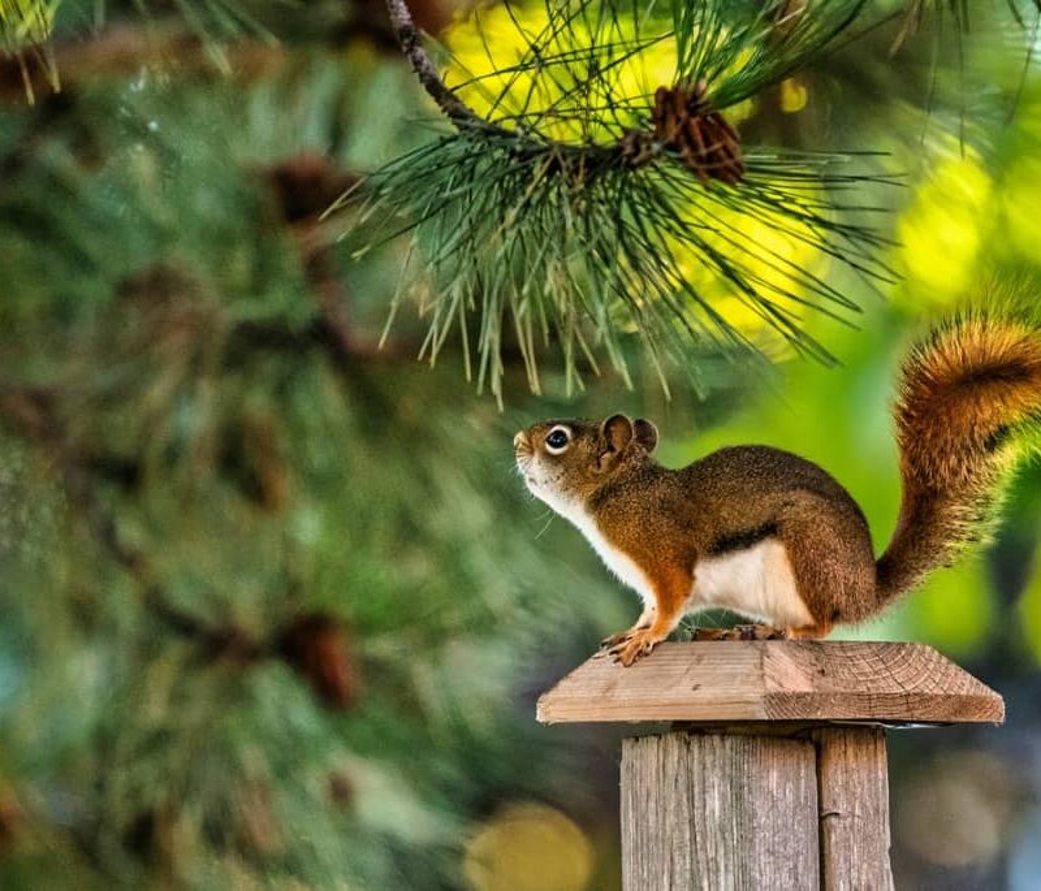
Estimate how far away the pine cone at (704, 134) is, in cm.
660.6
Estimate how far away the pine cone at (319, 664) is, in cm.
707.1
